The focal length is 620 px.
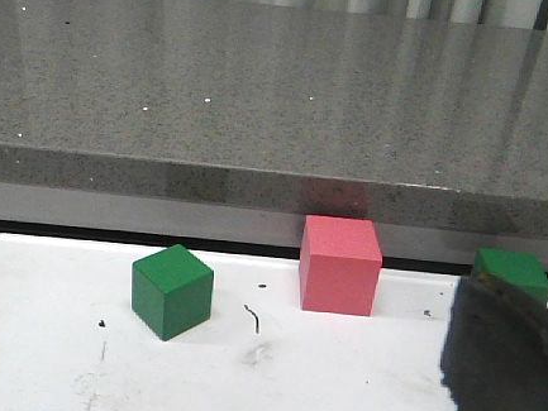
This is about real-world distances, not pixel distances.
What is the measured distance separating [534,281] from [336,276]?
0.165 m

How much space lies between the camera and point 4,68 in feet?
2.267

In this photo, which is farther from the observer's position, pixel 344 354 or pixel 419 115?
pixel 419 115

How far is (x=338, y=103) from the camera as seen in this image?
71.3 centimetres

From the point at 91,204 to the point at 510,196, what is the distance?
1.248 ft

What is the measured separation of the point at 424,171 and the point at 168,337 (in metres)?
0.278

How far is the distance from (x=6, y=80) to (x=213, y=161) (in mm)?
279

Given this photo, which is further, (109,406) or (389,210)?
(389,210)

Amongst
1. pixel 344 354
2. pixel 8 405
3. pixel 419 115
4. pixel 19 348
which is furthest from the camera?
pixel 419 115

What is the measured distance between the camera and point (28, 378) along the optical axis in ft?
1.459

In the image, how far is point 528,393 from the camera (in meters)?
0.082

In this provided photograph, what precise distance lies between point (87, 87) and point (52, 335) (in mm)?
301

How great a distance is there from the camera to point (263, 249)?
24.00 inches

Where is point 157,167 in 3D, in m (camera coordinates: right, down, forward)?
(-0.105, -0.034, 0.554)

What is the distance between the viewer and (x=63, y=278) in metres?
0.539

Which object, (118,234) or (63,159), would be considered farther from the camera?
(118,234)

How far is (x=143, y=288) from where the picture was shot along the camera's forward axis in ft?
1.604

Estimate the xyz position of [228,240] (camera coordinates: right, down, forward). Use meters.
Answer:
(-0.044, 0.034, 0.602)

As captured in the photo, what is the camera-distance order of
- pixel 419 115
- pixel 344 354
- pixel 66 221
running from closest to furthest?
pixel 344 354 < pixel 66 221 < pixel 419 115

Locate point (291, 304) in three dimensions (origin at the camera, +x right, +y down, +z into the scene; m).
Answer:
(0.015, 0.085, 0.550)

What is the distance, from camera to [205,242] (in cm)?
60.4

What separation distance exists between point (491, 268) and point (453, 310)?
47.7 centimetres

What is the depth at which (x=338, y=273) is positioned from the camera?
1.718 feet
